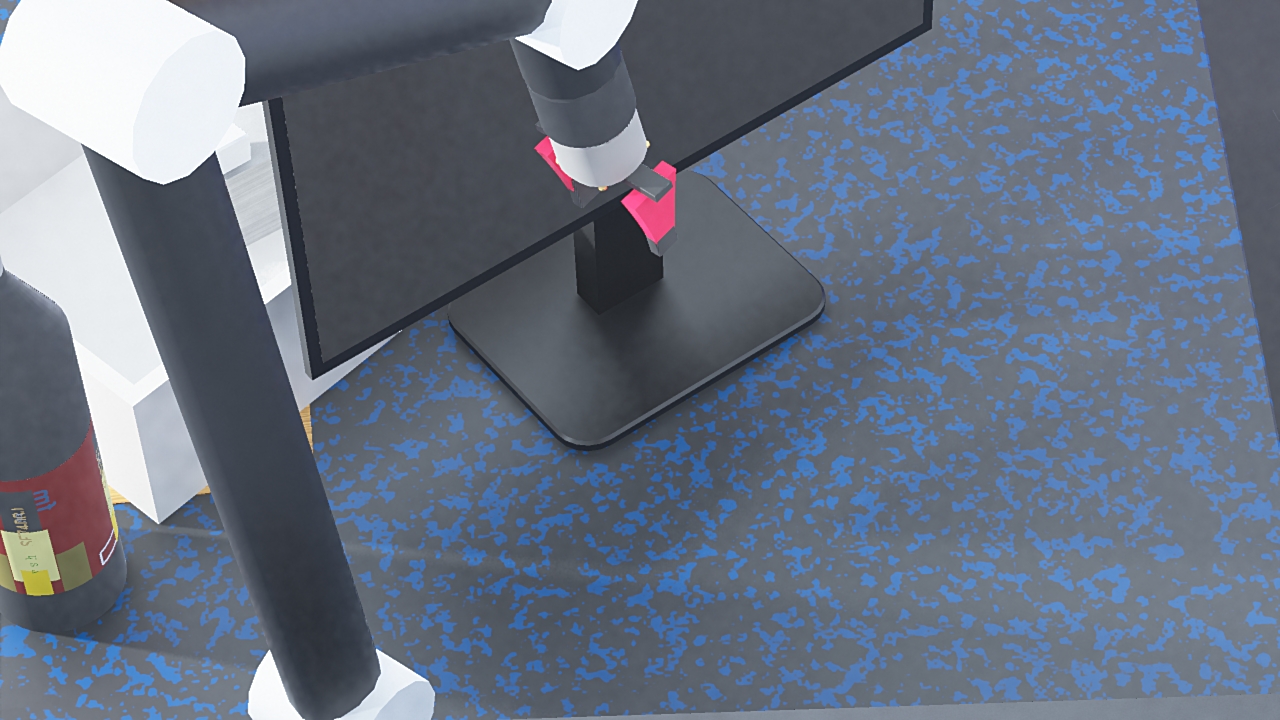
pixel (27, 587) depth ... 2.1 m.
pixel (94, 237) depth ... 2.4 m.
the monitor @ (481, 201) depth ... 2.1 m.
